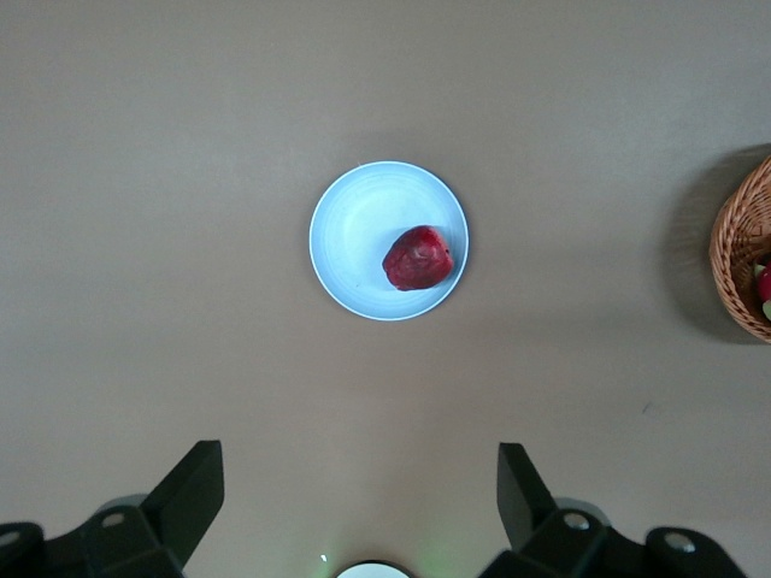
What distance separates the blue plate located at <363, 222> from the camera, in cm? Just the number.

59.5

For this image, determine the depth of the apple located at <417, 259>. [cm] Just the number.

54.1

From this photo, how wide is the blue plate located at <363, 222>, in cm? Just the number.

20.0

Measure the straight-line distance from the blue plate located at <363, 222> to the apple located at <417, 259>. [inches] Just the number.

3.9

